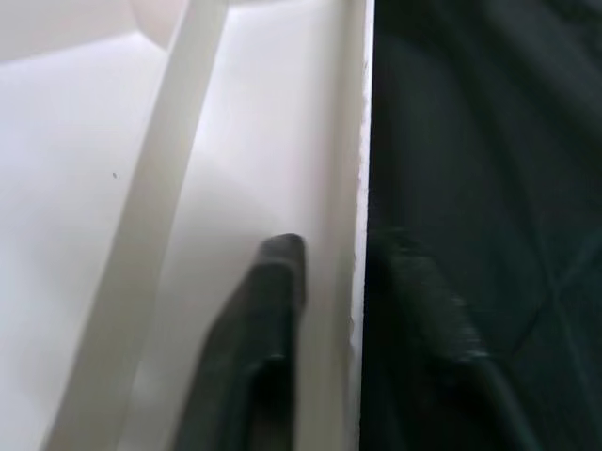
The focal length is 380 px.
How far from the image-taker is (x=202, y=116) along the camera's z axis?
6.27 inches

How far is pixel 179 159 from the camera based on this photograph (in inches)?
5.66

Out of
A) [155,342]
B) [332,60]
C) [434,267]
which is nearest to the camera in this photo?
[434,267]

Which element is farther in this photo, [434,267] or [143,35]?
[143,35]

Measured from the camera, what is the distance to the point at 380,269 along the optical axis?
2.90 inches

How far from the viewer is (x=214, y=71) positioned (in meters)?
0.17

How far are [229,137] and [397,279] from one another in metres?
0.10

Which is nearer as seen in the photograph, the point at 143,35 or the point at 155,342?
the point at 155,342

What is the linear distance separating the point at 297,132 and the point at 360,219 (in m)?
0.08

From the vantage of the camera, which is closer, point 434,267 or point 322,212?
point 434,267

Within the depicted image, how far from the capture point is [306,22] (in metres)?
0.18

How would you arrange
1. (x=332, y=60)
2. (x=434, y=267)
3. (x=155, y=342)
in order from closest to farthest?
(x=434, y=267) → (x=155, y=342) → (x=332, y=60)

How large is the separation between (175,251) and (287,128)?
64 millimetres

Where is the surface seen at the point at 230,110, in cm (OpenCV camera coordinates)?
(-3.0, -4.8, 15.9)

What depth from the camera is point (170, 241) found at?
13.3 cm

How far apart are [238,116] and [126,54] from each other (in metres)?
0.08

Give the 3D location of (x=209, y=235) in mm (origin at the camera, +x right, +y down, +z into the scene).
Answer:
(-33, 4, 134)

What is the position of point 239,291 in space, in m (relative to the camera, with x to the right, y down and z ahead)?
(-0.012, 0.012, 0.071)

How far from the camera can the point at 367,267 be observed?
7.8cm

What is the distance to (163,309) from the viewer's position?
0.12m

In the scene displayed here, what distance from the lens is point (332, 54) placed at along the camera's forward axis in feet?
0.53

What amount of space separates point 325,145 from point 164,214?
0.06m

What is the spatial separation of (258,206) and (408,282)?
0.263 feet
